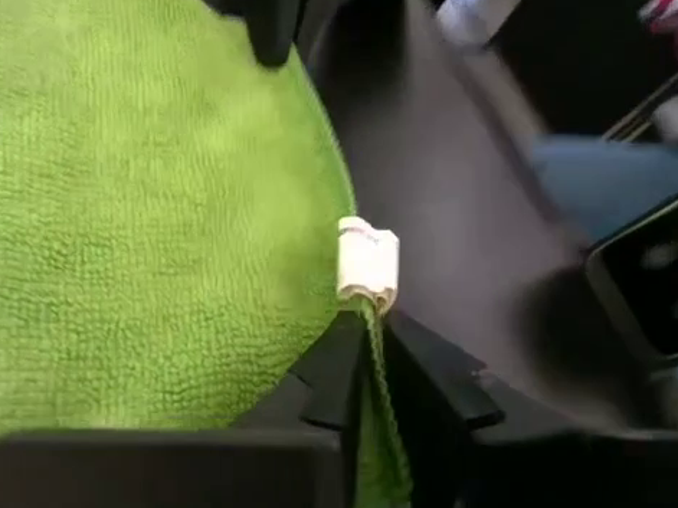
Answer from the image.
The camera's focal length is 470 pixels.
Pixel x=469, y=413 sits 6.2 centimetres from the camera.
The distance between the lens and pixel x=245, y=114 is 12.8 centimetres.
The real-world distance between pixel x=351, y=351 and pixel x=469, y=413 is approximately 2.6 centimetres.
Relative to the camera, pixel x=480, y=118 sits at a depth of 15.3 centimetres.
